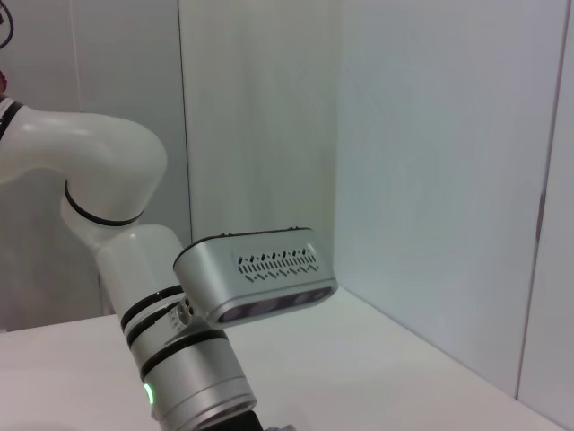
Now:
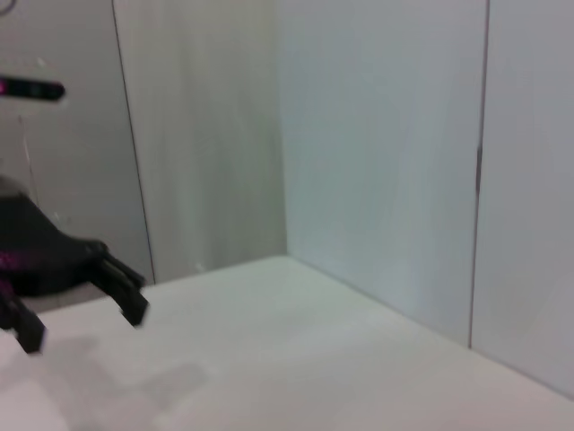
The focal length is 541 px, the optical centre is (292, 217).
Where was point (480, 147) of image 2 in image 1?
[544, 195]
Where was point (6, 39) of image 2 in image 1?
[77, 46]
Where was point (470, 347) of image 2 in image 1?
[516, 398]
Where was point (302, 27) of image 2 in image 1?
[367, 58]
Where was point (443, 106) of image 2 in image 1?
[508, 149]
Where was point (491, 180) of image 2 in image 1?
[554, 230]
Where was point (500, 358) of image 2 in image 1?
[547, 413]
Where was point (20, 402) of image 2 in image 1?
[65, 405]
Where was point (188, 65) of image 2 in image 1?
[247, 83]
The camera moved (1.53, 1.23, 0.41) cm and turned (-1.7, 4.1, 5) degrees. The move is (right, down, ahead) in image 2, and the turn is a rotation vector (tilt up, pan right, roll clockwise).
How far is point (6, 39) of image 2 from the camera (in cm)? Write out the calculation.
Match in image 1: (77, 46)
Lens distortion: small
Corrected for the turn = (77, 46) rotated by (1.7, -4.1, -5) degrees = (13, 44)
Parallax in x = 13 − 6 = 7 px, too small to triangulate
Estimated depth ≈ 153.6 cm
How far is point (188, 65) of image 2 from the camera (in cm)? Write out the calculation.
Match in image 1: (247, 83)
Lens distortion: small
Corrected for the turn = (247, 83) rotated by (1.7, -4.1, -5) degrees = (195, 71)
Parallax in x = 195 − 188 = 7 px, too small to triangulate
Estimated depth ≈ 144.5 cm
